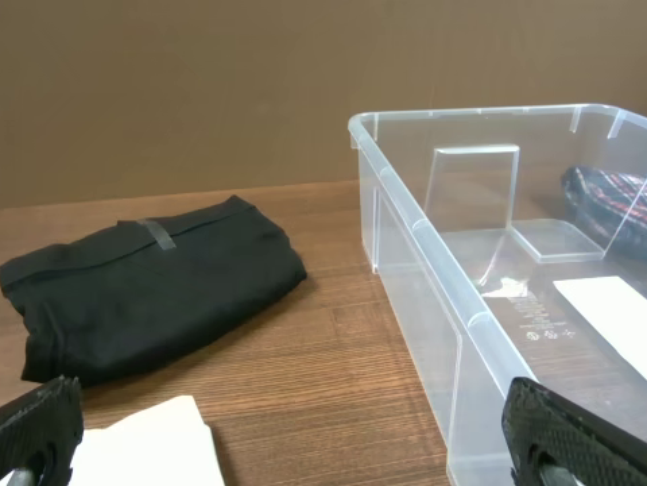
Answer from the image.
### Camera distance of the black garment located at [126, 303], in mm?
Around 342 millimeters.

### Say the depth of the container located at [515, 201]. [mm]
Around 491 millimeters.

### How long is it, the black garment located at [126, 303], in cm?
Around 22.2 centimeters.

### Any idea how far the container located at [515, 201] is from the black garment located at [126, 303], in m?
Around 0.419 meters.

